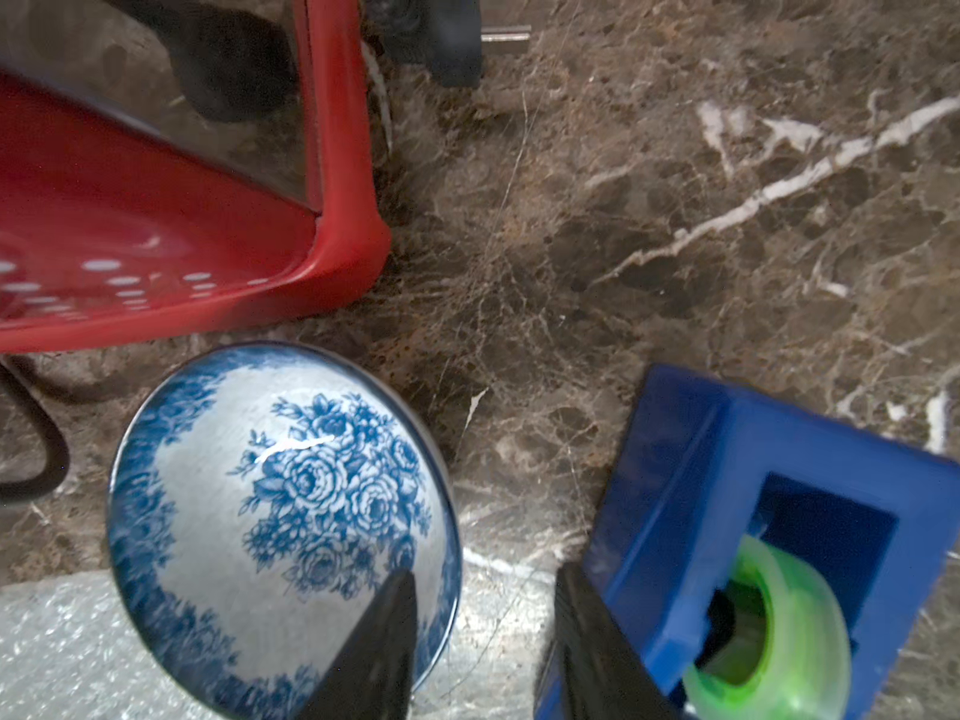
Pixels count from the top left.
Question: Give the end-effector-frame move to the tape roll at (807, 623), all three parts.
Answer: right by 7.0 centimetres, down by 0.0 centimetres and back by 0.7 centimetres

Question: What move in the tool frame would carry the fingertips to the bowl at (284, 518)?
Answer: left by 7.5 centimetres, down by 2.9 centimetres and forward by 4.6 centimetres

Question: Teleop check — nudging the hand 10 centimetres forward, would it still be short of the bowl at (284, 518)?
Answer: no

